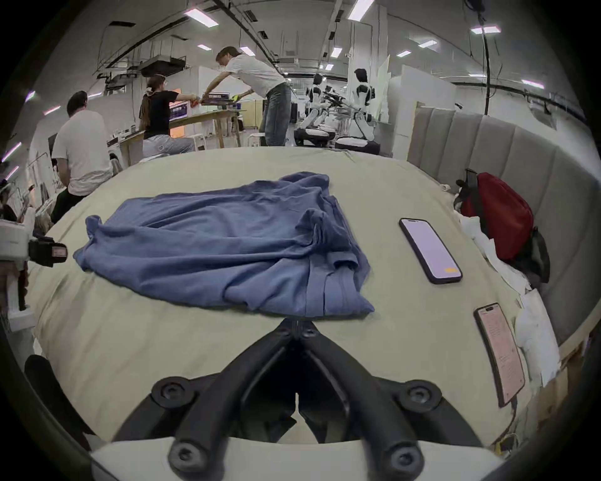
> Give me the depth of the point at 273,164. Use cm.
58.4 cm.
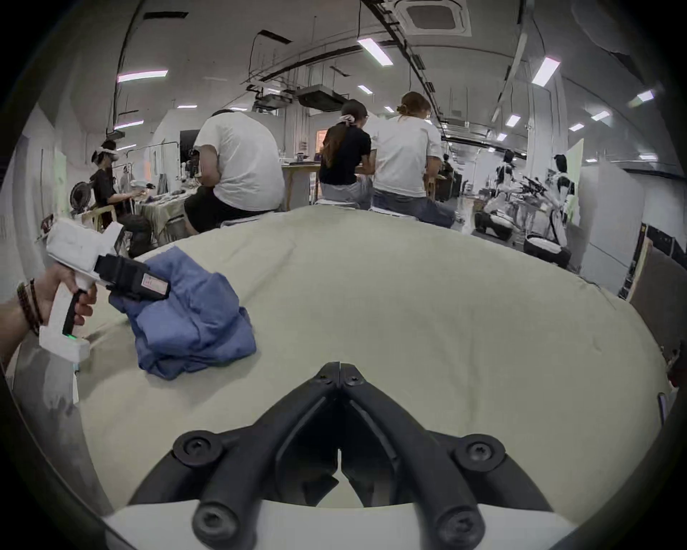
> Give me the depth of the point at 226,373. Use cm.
18.1 cm.
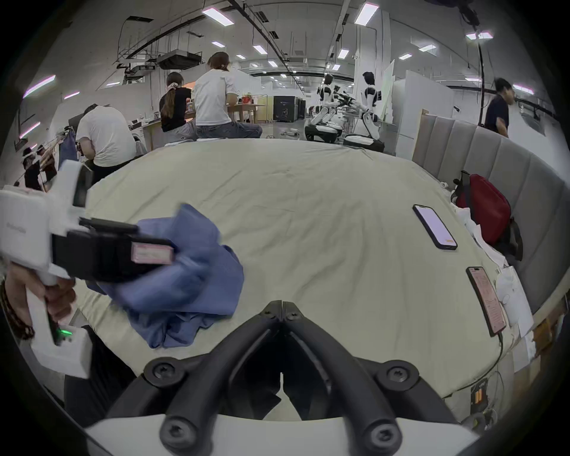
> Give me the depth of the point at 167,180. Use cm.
46.2 cm.
